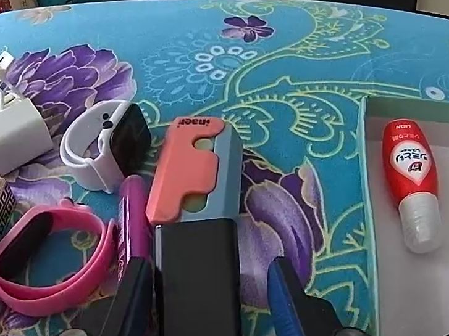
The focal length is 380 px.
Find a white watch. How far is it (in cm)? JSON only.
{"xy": [113, 123], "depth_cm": 18.8}
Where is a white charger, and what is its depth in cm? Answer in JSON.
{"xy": [13, 132], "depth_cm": 21.1}
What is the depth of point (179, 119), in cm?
20.5
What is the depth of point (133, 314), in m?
0.09
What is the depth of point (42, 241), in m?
0.18
